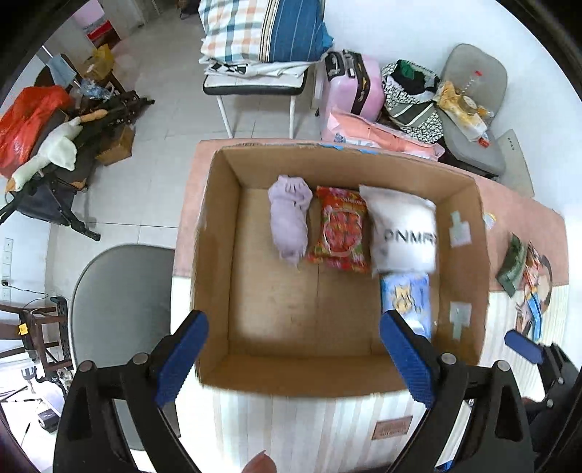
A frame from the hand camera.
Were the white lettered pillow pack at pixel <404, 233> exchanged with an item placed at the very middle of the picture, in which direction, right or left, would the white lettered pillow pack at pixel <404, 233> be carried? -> left
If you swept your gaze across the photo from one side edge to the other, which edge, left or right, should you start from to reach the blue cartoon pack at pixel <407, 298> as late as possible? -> left
